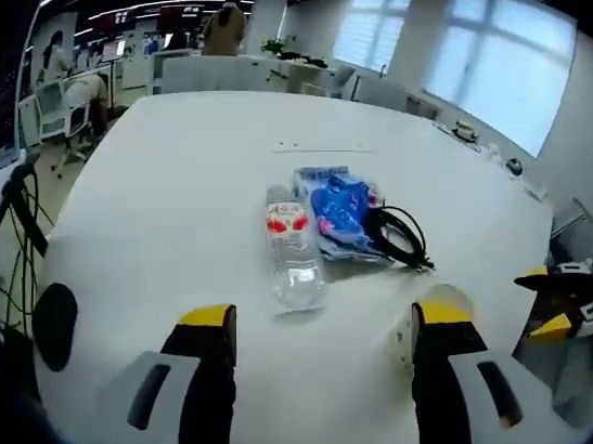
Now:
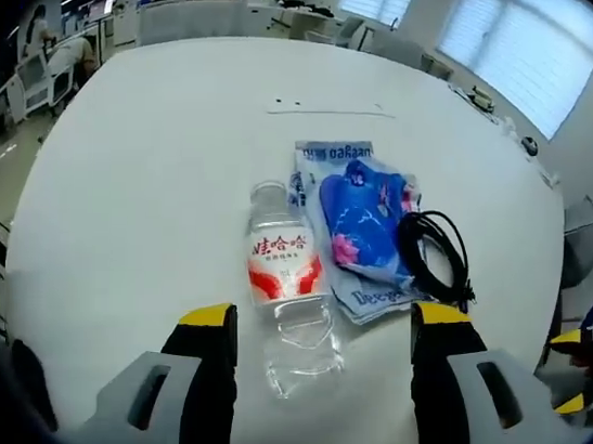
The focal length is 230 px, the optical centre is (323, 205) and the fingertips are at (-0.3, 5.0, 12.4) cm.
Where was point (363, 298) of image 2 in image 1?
[337, 250]
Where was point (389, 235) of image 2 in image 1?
[357, 220]
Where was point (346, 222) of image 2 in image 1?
[328, 213]
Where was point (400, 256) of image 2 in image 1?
[364, 230]
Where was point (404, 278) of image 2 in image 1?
[365, 239]
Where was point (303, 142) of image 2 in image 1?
[299, 169]
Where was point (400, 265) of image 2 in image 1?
[364, 235]
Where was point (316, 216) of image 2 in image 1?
[308, 211]
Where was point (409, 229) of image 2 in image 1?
[372, 216]
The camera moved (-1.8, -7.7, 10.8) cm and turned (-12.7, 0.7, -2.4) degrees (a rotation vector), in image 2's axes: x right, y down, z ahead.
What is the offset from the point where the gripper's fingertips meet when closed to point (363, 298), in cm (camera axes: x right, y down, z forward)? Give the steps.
Match in image 1: (337, 250)
Lens distortion: small
With the camera's turn undone = (337, 250) rotated by (12.7, -0.7, 2.4) degrees = (333, 199)
Parallax in y = 199 - 298 = -99 px
Pixels from centre = 199 - 205 = -6 px
Depth = (focal length * move down - pixels from centre * move ahead) / parallax = (230 * (-7.7) - (-6) * 10.8) / (-99) = (-1771 - (-64.8)) / (-99) = -1706.2 / (-99) = 17.2 cm
Right of the camera ≈ 3.2 cm
Down from the camera ≈ 7.5 cm
From the fingertips = (right, down, depth) - fingertips = (3.2, 7.5, 17.2) - (-0.3, 5.0, 12.4) = (3.5, 2.5, 4.8) cm
Is that point where the fingertips would close? no
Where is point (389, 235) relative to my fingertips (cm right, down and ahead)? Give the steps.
Match in image 1: (357, 220)
Lens distortion: small
With the camera's turn undone = (357, 220) rotated by (12.7, -0.7, 2.4) degrees = (355, 170)
Parallax in y = 170 - 235 = -65 px
Pixels from centre = 170 - 205 = -35 px
Depth = (focal length * move down - pixels from centre * move ahead) / parallax = (230 * (-7.7) - (-35) * 10.8) / (-65) = (-1771 - (-378)) / (-65) = -1393 / (-65) = 21.4 cm
Right of the camera ≈ 6.4 cm
Down from the camera ≈ 2.9 cm
From the fingertips = (right, down, depth) - fingertips = (6.4, 2.9, 21.4) - (-0.3, 5.0, 12.4) = (6.7, -2.1, 9.0) cm
Is that point where the fingertips would close? no
